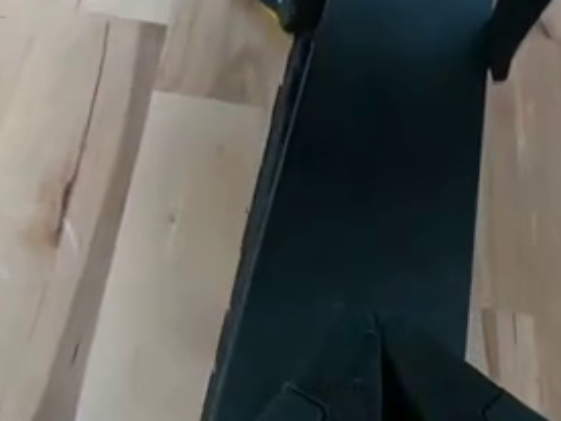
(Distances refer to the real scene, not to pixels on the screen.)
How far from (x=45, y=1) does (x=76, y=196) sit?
0.278ft

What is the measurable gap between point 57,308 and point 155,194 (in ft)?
0.15

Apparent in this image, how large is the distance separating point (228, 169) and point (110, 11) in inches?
3.15

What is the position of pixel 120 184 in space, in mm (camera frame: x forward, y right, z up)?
(214, -51, 8)

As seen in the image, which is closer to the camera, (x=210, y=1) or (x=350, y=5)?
(x=350, y=5)

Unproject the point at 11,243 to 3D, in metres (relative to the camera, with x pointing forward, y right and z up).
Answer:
(0.199, -0.080, -0.010)

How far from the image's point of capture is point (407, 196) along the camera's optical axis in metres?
0.14

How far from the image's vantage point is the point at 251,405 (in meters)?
0.11

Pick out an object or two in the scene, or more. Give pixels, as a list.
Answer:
- flat black duct cover (375,161)

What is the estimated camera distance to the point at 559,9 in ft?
0.93

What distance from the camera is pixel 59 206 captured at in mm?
207

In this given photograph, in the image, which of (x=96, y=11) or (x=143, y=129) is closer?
(x=143, y=129)

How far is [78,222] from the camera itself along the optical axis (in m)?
0.20

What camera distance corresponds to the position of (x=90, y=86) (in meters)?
0.23

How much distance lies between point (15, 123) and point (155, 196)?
2.08 inches

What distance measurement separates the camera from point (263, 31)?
0.25 metres

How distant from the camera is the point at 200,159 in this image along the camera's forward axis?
0.727 ft

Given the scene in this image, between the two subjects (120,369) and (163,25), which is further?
(163,25)
